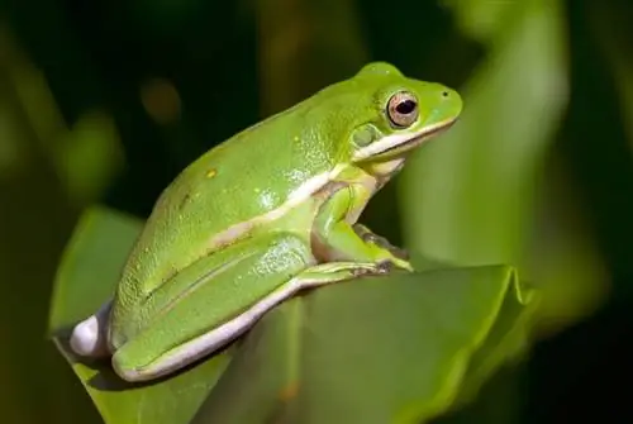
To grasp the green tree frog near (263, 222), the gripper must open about 2 centimetres.
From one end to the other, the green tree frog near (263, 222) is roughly 5 centimetres.
